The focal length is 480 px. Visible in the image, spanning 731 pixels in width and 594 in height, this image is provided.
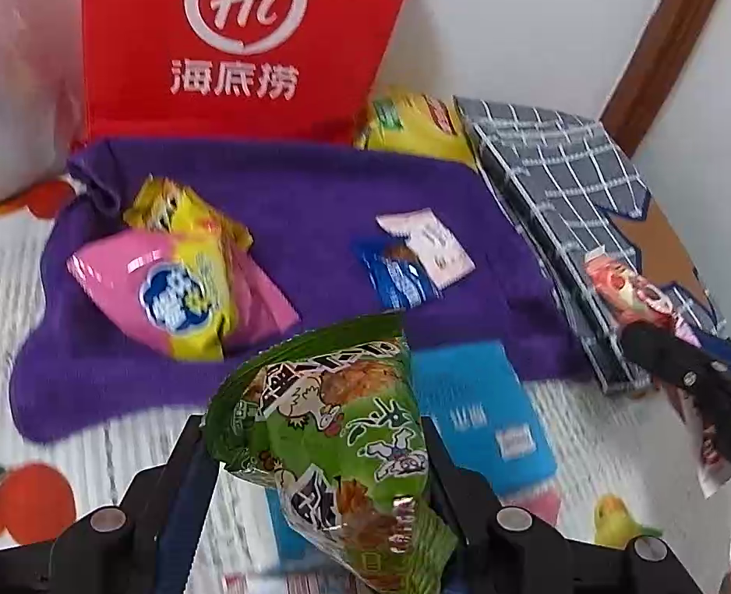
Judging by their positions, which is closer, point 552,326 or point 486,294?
point 552,326

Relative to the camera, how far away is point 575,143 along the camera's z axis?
51.0 centimetres

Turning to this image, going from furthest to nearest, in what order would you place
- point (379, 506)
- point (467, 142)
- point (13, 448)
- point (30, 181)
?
point (467, 142), point (30, 181), point (13, 448), point (379, 506)

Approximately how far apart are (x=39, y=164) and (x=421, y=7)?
0.395 meters

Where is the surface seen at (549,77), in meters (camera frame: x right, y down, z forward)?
(0.254, -0.291, 0.562)

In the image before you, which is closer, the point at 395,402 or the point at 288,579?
the point at 395,402

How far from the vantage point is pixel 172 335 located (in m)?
0.224

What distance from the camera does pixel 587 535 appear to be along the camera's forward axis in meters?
0.267

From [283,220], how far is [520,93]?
0.403m

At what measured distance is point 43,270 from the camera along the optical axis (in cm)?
22.3

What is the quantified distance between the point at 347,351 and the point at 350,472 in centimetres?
3.9

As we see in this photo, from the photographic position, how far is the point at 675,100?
0.555 metres

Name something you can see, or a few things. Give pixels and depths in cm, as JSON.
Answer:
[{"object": "snack bag", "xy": [341, 465], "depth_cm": 8.5}]

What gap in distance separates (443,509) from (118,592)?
0.191ft

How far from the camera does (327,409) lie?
0.096 meters

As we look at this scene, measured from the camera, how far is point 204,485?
9.6 cm

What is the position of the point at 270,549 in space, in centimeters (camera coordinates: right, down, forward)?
(-4.4, 12.6, 21.1)

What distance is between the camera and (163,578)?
0.063 m
